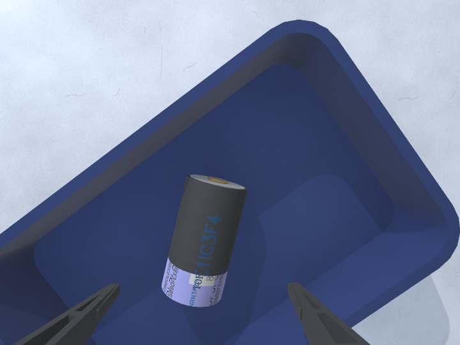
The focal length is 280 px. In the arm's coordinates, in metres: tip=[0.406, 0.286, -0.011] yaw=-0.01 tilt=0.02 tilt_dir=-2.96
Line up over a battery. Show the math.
Battery: at (203, 240)
Spot straight below the gripper: (209, 265)
Gap right in the image ≈ -0.002 m
Gap up in the image ≈ 0.013 m
Image right, in the arm's axes = (cos(yaw), sin(yaw)) = (cos(-0.01), sin(-0.01)) = (1.000, -0.010)
Image up, in the arm's axes = (-sin(yaw), cos(yaw)) = (0.010, 1.000)
Move = gap right × image right + gap up × image up = -0.002 × (1.000, -0.010) + 0.013 × (0.010, 1.000) = (-0.002, 0.013) m
New position = tip + move = (0.406, 0.286) + (-0.002, 0.013) = (0.404, 0.299) m
Distance to move = √((-0.002)² + 0.013²) = 0.013 m
Lined up before moving (within 0.02 m)? 0.013 < 0.02, so yes
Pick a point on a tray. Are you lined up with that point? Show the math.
Tray: at (297, 222)
Spot straight below the gripper: (209, 265)
Gap right in the image ≈ 0.050 m
Gap up in the image ≈ 0.013 m
Image right, in the arm's axes = (cos(yaw), sin(yaw)) = (cos(-0.01), sin(-0.01)) = (1.000, -0.010)
Image up, in the arm's axes = (-sin(yaw), cos(yaw)) = (0.010, 1.000)
Move = gap right × image right + gap up × image up = 0.050 × (1.000, -0.010) + 0.013 × (0.010, 1.000) = (0.050, 0.012) m
New position = tip + move = (0.406, 0.286) + (0.050, 0.012) = (0.456, 0.298) m
Distance to move = √(0.050² + 0.012²) = 0.051 m
Lined up (within 0.02 m)? 0.051 ≥ 0.02, so no
